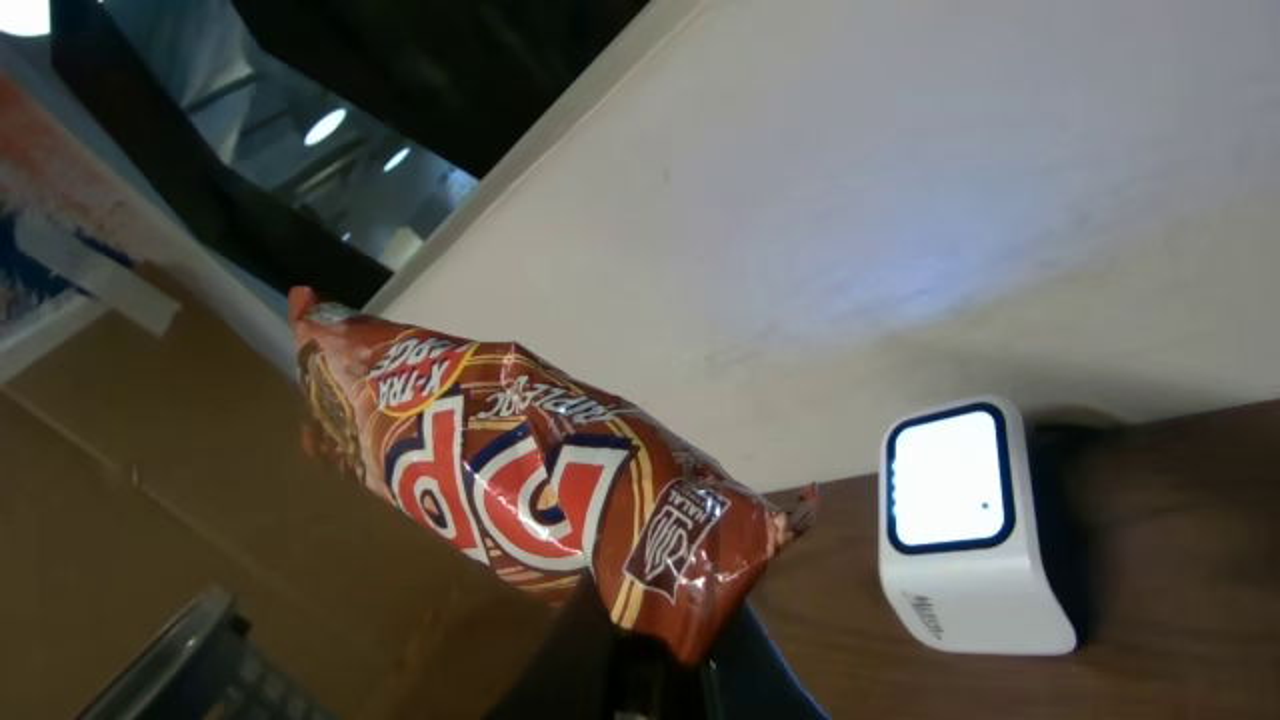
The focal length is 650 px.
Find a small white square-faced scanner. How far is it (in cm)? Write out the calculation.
Location: (963, 567)
Edge pixels: (930, 412), (989, 652)
Apparent span = √((989 - 930)² + (652 - 412)²) = 247 px
Physical span ≈ 13.2 cm
Depth = focal length · physical span / apparent span = 650 · 13.2 / 247 = 34.7 cm
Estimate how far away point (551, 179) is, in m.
0.48
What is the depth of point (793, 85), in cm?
35.5
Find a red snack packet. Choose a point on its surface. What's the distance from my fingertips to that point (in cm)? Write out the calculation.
Where the fingertips would meet: pixel (638, 590), depth ≈ 9.5 cm
Red snack packet: pixel (513, 457), depth ≈ 9.1 cm
Ahead = object depth - fingertip depth = 9.1 - 9.5 = -0.4 cm
Right of the fingertips ≈ -1.8 cm
Down from the fingertips ≈ -2.0 cm
Straight-line distance = √(ahead² + right² + down²) = √((-0.4)² + (-1.8)² + (-2.0)²) = 2.7 cm
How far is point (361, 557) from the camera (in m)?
0.90
